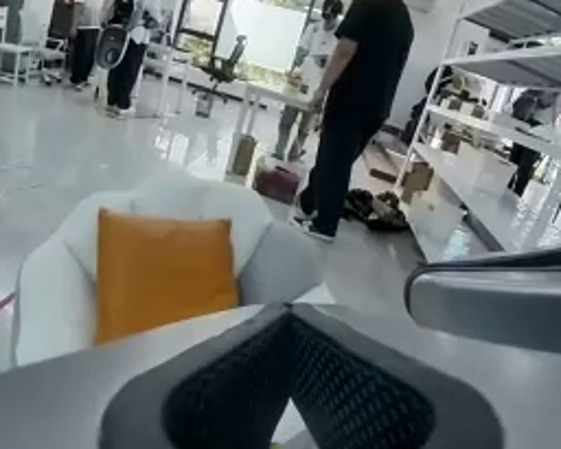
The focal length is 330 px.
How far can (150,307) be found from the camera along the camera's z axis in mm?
752

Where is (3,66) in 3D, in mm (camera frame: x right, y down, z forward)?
(-3375, -1698, 2977)

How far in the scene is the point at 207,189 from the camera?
40.99 inches

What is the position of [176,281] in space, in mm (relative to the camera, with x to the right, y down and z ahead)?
(-252, 145, 809)

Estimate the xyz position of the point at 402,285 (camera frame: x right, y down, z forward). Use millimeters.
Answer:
(697, 373, 1893)

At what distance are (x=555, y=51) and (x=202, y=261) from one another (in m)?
1.616

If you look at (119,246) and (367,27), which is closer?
(119,246)

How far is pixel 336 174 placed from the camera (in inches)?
74.76

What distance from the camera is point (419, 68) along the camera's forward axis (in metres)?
5.009

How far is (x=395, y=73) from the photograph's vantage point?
1.689 meters

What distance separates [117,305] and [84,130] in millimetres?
2404

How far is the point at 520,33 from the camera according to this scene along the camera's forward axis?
2033mm

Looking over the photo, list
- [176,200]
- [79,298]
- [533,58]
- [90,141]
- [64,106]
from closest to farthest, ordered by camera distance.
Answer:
[79,298] < [176,200] < [533,58] < [90,141] < [64,106]

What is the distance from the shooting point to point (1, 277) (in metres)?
1.062

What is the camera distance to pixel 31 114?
2409 mm

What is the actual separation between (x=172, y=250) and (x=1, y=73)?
4.009 metres

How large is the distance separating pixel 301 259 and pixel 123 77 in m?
3.083

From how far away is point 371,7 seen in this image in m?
1.491

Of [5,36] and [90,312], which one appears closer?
[90,312]

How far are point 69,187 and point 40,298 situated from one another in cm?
128.5

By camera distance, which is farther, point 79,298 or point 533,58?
point 533,58

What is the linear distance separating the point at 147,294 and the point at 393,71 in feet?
5.437

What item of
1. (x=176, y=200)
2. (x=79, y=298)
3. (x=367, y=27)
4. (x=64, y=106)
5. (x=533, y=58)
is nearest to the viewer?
(x=79, y=298)
